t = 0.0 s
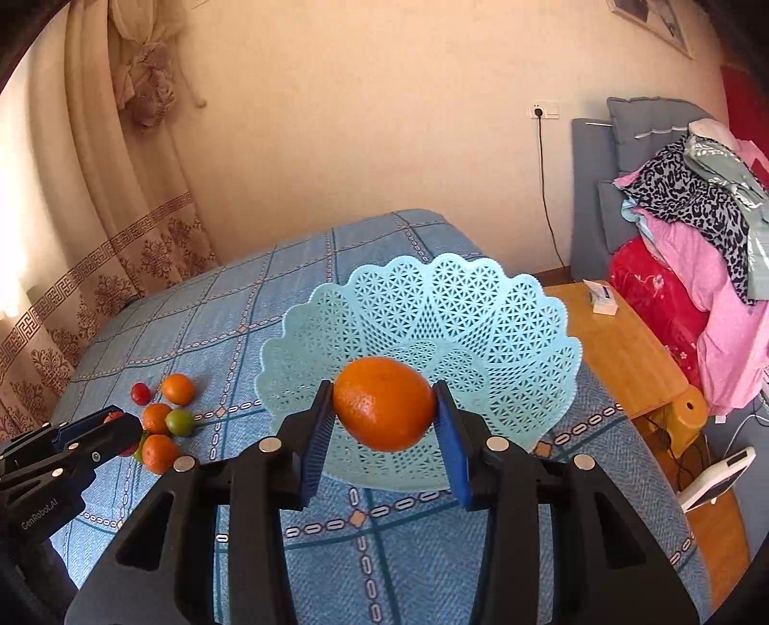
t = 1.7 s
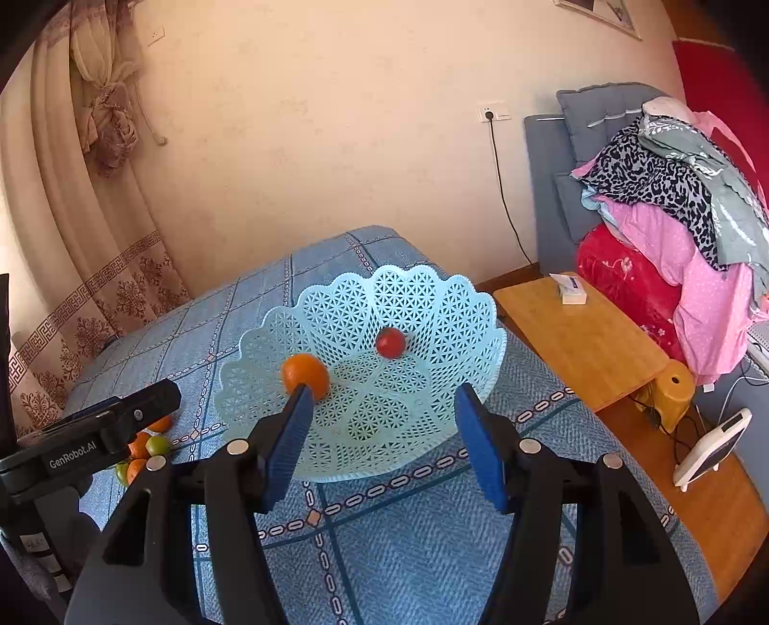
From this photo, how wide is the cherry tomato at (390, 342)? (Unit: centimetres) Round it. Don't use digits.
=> Three centimetres
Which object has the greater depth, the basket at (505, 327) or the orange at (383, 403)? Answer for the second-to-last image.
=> The basket
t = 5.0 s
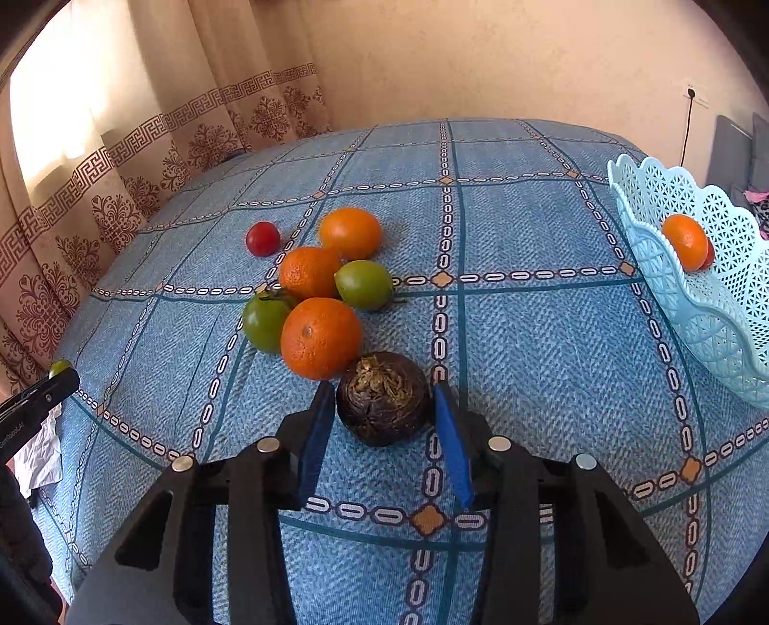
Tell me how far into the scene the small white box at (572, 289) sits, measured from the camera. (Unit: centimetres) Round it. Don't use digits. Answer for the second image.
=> Eighty-five centimetres
